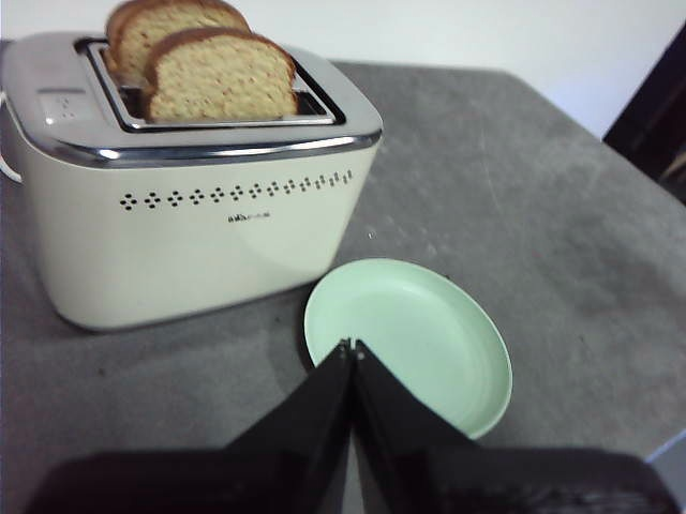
Would you say the toaster @ (192,230) is less than 15 in from the gripper's fingertips? -> yes
